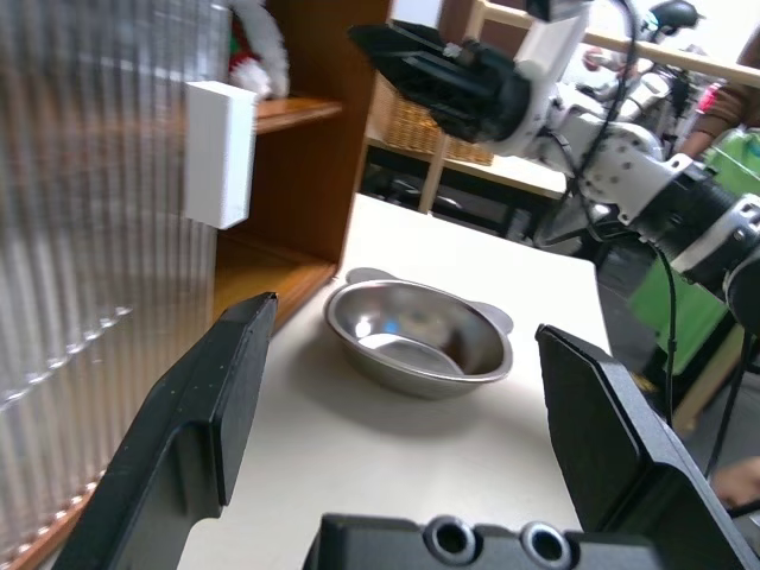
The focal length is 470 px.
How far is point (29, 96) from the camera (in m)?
0.12
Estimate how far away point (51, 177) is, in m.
0.14
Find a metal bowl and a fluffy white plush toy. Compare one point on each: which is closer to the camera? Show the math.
Metal bowl: pixel (416, 337), depth ≈ 41.2 cm
Fluffy white plush toy: pixel (265, 76), depth ≈ 29.4 cm
Comparison: 29.4 < 41.2
Closer to the camera: fluffy white plush toy
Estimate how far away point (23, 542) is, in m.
0.17
